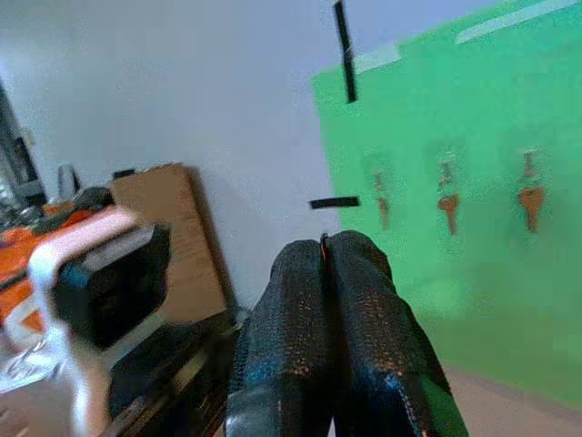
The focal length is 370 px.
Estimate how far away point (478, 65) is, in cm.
37.6
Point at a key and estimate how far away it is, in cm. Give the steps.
Position in the image: (449, 202)
Opposite edges: (448, 195), (448, 228)
Size in pixels = 228 - 195 = 33 px
True size ≈ 4.1 cm
Distance from the camera = focal length × true size / size in pixels = 370 × 4.1 / 33 = 46.0 cm
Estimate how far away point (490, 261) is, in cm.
42.9
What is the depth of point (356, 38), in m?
0.47
